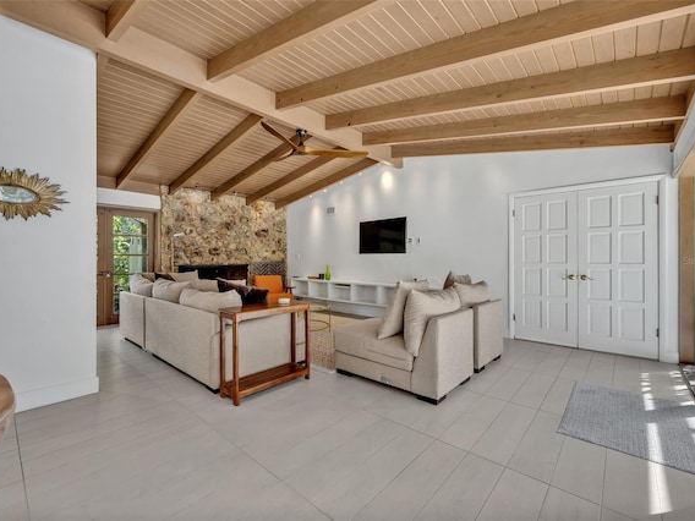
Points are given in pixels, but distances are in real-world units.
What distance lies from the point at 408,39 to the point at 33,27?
3017 millimetres

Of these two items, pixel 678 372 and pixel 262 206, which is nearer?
pixel 678 372

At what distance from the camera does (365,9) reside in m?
2.29

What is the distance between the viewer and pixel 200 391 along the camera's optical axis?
308 centimetres

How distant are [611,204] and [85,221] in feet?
19.0

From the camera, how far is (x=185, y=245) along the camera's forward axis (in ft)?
22.1

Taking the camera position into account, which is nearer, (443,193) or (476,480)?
(476,480)

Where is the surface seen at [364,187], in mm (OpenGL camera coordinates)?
(328, 1488, -7145)

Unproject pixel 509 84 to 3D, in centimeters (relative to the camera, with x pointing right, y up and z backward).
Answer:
(157, 171, -345)

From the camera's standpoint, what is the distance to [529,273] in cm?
510

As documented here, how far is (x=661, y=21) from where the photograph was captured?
252 cm

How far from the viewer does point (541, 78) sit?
3312 millimetres

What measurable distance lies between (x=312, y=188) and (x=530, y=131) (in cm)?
470

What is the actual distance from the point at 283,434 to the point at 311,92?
329cm

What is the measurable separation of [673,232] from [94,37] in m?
6.14

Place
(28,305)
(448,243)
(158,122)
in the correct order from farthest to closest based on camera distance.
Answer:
(448,243) > (158,122) > (28,305)

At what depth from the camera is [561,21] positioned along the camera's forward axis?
96.2 inches

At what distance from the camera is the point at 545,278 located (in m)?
4.97

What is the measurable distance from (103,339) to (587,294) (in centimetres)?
673

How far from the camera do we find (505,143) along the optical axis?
16.7 feet

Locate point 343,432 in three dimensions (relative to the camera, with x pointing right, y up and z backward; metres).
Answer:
(-0.03, -1.19, -2.41)

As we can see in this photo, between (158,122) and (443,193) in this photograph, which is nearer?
(158,122)

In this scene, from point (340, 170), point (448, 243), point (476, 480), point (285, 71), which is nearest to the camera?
point (476, 480)
